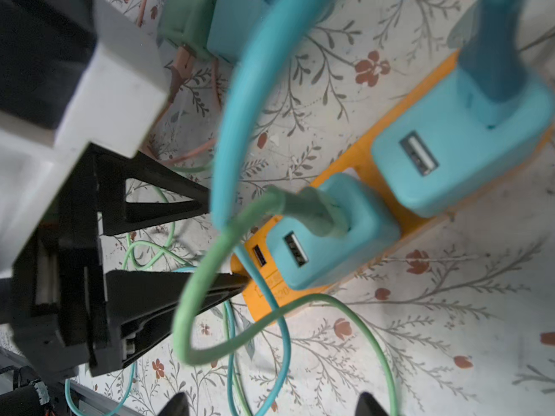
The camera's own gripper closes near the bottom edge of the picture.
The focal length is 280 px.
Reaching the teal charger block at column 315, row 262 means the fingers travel 1 centimetre to the right, 4 centimetres up and 3 centimetres forward.
